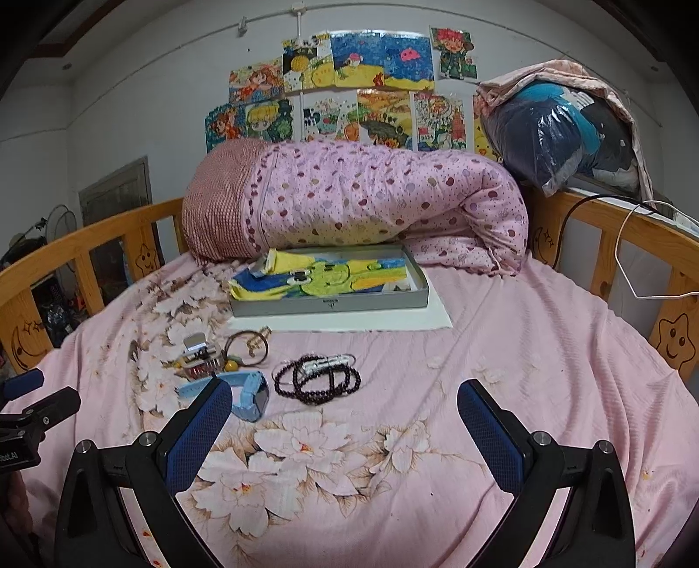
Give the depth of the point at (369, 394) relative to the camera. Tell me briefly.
That's 287 millimetres.

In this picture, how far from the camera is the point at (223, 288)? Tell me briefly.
575 millimetres from the camera.

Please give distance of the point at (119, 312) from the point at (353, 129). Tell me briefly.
About 1218 millimetres, straight-line.

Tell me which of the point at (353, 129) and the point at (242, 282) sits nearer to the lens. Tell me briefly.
The point at (242, 282) is nearer.

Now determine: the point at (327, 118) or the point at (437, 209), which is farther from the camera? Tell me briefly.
The more distant is the point at (327, 118).

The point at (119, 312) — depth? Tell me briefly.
It's about 430 millimetres away.

